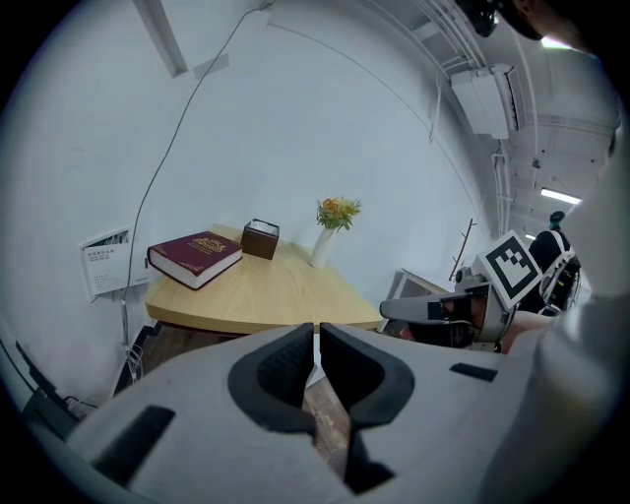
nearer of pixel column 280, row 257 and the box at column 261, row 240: The box at column 261, row 240.
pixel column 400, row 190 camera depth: 1.00 m.
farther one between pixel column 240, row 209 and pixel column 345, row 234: Pixel column 345, row 234.
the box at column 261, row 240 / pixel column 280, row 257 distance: 0.12 m.
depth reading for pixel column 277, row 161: 0.68 m.
